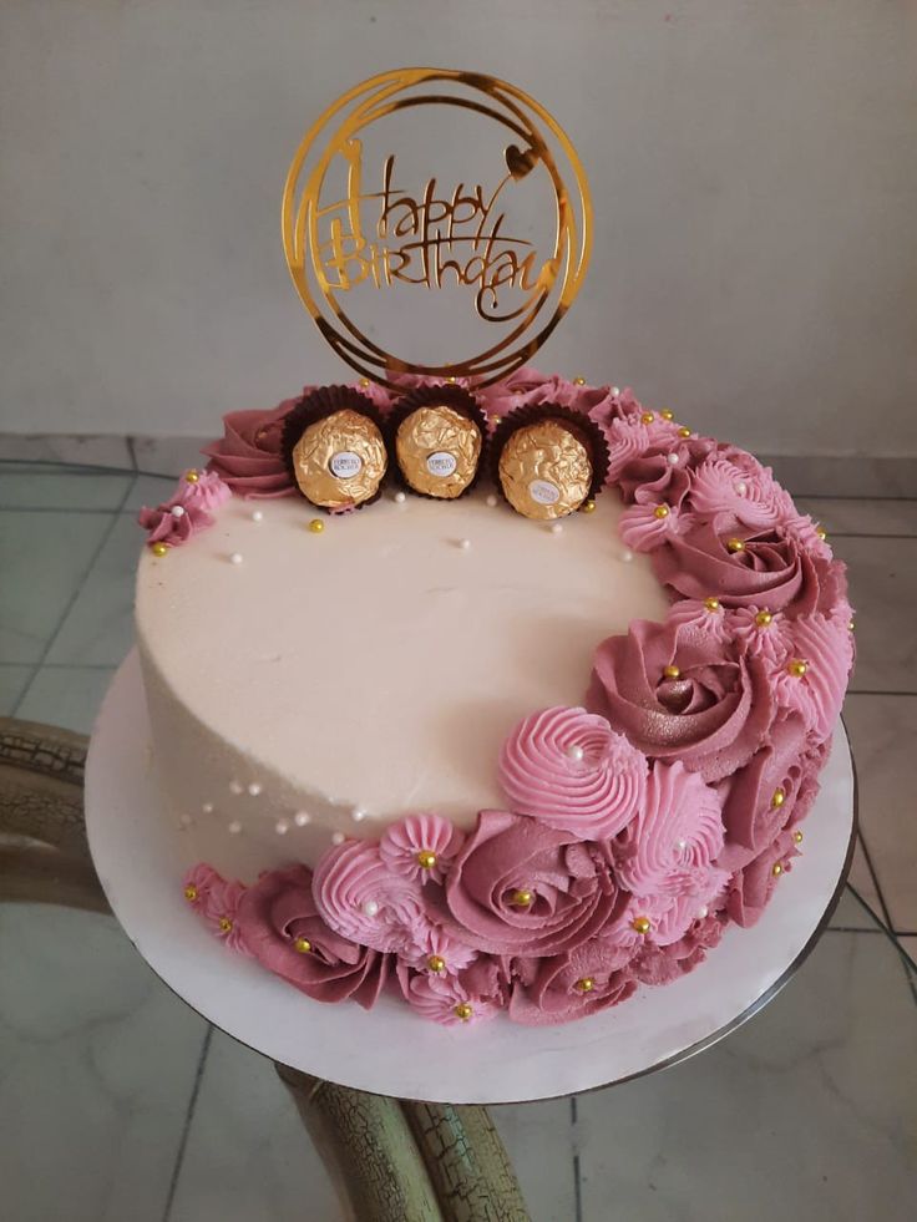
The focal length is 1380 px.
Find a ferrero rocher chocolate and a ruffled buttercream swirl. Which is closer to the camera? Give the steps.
Ferrero rocher chocolate: at (545, 470), depth ≈ 41.8 cm
Ruffled buttercream swirl: at (572, 772), depth ≈ 34.8 cm
Compare the depths: 34.8 < 41.8
Answer: ruffled buttercream swirl
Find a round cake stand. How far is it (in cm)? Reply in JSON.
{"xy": [391, 1027], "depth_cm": 37.6}
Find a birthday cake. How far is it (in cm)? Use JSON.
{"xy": [485, 698], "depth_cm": 37.4}
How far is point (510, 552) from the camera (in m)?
0.420
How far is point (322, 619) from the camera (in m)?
0.396
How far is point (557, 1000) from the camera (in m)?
0.368
